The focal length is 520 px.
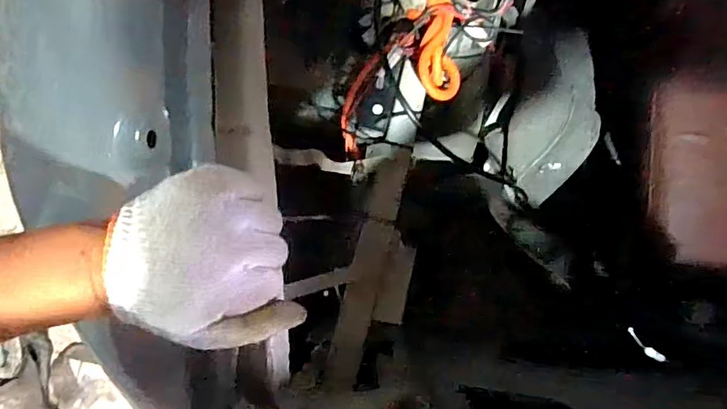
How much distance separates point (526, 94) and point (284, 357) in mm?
618

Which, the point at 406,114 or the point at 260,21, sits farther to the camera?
the point at 406,114

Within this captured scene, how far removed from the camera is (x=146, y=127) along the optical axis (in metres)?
0.40

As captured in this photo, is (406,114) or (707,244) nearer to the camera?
(406,114)

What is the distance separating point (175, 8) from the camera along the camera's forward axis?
0.38 metres

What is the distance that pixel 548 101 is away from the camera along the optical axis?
0.81 metres

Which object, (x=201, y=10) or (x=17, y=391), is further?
(x=17, y=391)

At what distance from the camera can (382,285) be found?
0.52 metres

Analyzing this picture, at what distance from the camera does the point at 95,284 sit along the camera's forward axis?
33.0cm

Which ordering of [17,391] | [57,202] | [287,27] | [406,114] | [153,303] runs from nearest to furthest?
[153,303], [57,202], [406,114], [287,27], [17,391]

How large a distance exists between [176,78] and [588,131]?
0.66 m

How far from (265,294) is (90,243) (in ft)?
0.35

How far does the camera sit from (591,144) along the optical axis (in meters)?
0.82

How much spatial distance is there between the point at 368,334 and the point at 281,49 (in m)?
0.40

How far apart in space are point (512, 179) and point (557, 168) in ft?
0.26

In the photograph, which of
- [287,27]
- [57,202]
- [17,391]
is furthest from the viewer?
[17,391]

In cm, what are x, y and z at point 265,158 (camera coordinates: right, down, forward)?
(-6.8, -3.3, 39.6)

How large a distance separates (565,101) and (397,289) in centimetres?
49.8

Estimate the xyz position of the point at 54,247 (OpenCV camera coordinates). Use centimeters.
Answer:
(-17.5, 2.6, 32.9)

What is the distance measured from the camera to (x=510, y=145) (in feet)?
2.72

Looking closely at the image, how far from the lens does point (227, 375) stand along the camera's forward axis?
367mm

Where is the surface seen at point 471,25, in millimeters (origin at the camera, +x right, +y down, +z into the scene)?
(127, -205, 589)

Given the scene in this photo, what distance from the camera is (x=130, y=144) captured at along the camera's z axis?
0.41 metres
